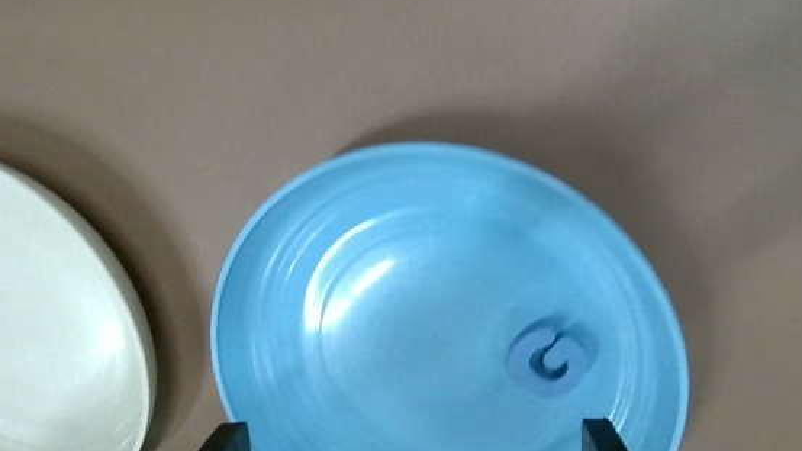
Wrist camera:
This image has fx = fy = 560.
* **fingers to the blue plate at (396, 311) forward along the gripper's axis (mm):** 89
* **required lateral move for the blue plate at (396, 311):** left
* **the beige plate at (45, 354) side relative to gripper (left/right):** left
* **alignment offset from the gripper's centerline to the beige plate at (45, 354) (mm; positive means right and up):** [-208, -26]
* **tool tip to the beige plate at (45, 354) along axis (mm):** 134
